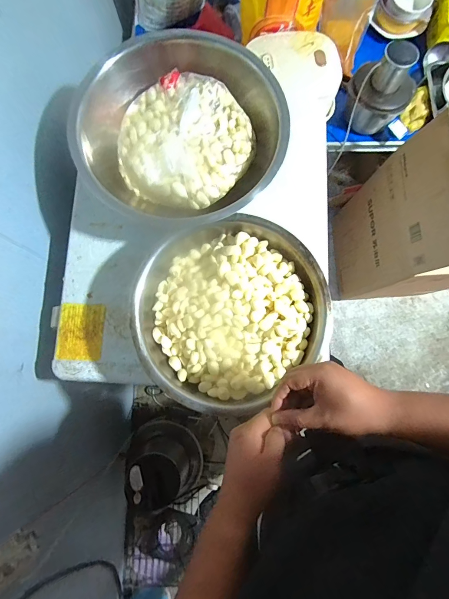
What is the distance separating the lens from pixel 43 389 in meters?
0.681

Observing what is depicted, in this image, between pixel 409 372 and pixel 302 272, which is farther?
pixel 409 372

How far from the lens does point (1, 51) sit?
0.560 metres

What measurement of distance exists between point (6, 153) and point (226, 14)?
927 mm

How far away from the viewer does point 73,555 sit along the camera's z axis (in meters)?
0.791

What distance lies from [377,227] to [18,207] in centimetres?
101.7

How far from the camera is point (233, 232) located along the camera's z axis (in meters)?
0.584

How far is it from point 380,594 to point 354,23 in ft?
4.482

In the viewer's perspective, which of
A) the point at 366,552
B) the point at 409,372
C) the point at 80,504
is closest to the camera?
the point at 366,552

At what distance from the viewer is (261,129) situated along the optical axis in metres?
0.664

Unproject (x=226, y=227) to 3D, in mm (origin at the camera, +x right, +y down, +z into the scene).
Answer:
(3, -128, 582)

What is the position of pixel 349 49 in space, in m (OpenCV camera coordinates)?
(0.397, -0.793, 1.035)

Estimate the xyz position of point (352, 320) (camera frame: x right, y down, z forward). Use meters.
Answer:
(0.578, 0.095, 1.471)

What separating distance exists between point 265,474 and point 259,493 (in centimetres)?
2.1

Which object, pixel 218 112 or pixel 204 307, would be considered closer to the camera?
pixel 204 307

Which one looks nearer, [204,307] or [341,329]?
[204,307]

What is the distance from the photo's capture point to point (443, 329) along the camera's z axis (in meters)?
1.478

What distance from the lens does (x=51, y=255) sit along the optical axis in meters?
0.712

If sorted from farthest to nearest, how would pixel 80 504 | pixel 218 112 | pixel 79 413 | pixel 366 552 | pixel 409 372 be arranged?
pixel 409 372, pixel 79 413, pixel 80 504, pixel 218 112, pixel 366 552

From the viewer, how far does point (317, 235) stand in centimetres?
68.8

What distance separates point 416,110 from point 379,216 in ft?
1.123

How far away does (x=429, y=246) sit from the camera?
2.792ft

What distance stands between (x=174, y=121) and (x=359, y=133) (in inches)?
28.50
